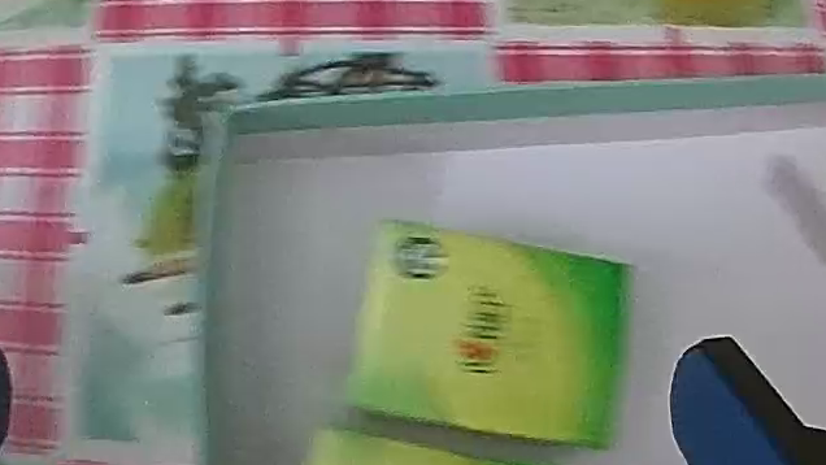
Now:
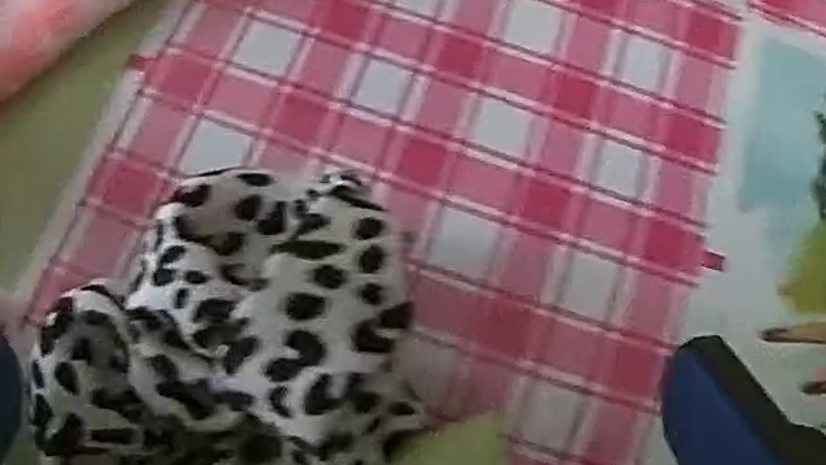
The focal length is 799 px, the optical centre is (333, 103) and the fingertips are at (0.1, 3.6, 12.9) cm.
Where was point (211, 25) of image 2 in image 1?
out of view
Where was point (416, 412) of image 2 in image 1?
out of view
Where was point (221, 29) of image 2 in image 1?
out of view
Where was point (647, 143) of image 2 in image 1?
[28, 169]
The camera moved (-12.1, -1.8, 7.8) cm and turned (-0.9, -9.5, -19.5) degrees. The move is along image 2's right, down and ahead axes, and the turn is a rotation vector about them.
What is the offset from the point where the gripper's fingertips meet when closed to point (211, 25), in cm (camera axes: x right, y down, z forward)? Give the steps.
Match in image 1: out of view, so can't triangulate
Estimated depth ≈ 17.1 cm
Right of the camera = (x − centre x) × depth / focal length = (211 − 333) × 17.1 / 799 = -2.6 cm
Down from the camera = (y − centre y) × depth / focal length = (25 − 103) × 17.1 / 799 = -1.7 cm
From the fingertips = (right, down, depth) − fingertips = (-2.6, -1.7, 17.1) − (0.1, 3.6, 12.9) = (-2.7, -5.3, 4.2) cm
Between the fingers? no
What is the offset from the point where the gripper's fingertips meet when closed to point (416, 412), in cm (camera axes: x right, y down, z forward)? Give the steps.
Match in image 1: out of view, so can't triangulate
Estimated depth ≈ 11.3 cm
Right of the camera ≈ 1.2 cm
Down from the camera ≈ 4.6 cm
From the fingertips = (right, down, depth) − fingertips = (1.2, 4.6, 11.3) − (0.1, 3.6, 12.9) = (1.1, 1.0, -1.6) cm
Between the fingers? yes
